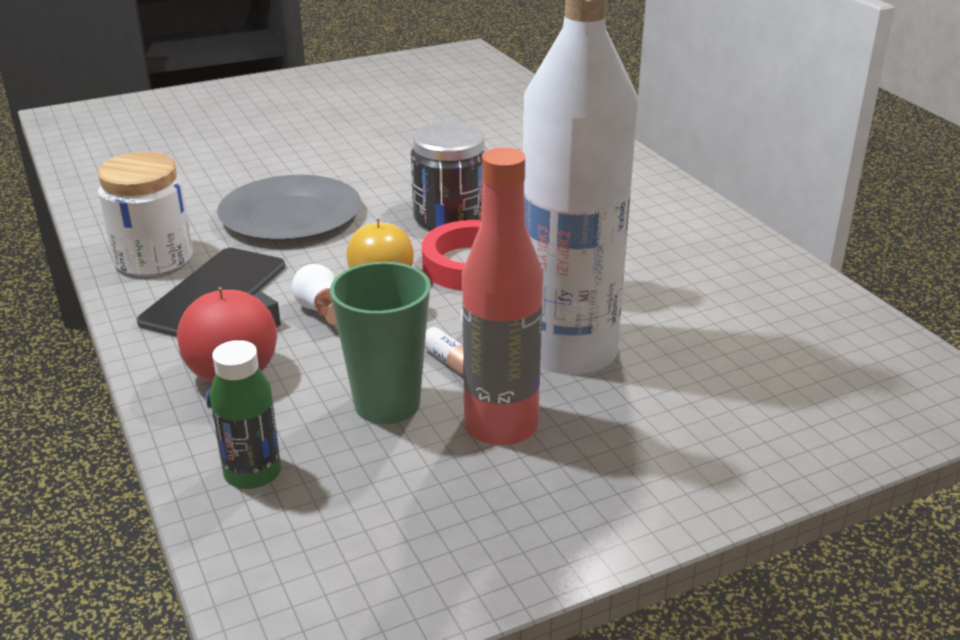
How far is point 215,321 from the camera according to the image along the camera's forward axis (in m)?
0.867

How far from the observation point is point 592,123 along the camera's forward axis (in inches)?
31.51

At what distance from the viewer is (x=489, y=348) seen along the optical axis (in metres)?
0.796

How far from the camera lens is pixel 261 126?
138.8 centimetres

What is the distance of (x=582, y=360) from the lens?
36.06 inches

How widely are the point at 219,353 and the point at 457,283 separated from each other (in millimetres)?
326

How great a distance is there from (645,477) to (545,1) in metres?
3.766

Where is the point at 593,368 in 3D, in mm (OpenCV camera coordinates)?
(97, 42, 924)

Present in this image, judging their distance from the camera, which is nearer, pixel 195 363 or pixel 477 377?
pixel 477 377

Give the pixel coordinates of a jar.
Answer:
(447, 173)

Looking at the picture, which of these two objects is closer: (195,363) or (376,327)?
(376,327)

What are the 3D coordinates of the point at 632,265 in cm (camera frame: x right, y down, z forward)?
(15.3, -5.5, 108.1)

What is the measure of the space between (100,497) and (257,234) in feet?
3.053

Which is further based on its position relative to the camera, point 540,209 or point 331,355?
point 331,355

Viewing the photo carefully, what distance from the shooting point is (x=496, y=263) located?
76.4 centimetres

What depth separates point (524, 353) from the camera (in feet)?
2.631

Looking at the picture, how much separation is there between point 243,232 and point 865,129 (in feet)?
3.817

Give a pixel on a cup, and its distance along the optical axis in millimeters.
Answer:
[383,337], 810 millimeters

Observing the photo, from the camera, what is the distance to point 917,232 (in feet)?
8.688
